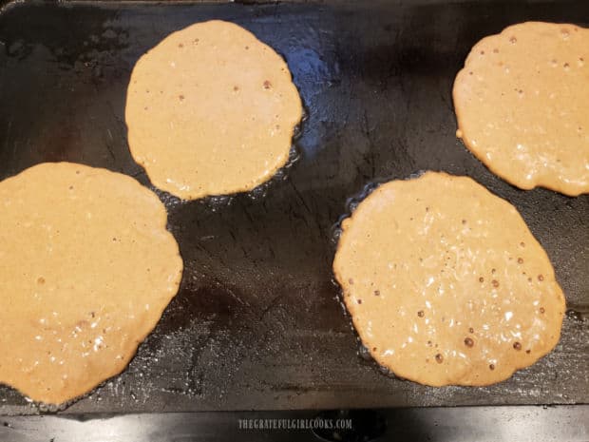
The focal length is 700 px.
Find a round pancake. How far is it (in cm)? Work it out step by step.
Location: (447, 282)
Endpoints: (352, 214), (546, 353)
Span in pixels = sqrt((546 - 352)^2 + (353 - 214)^2) = 239 px
Physical span: about 12.3 cm
Distance = focal length * physical span / span in pixels = 700 * 12.3 / 239 = 36.0 cm
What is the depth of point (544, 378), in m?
0.353
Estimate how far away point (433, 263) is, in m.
0.364
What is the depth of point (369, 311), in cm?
35.9
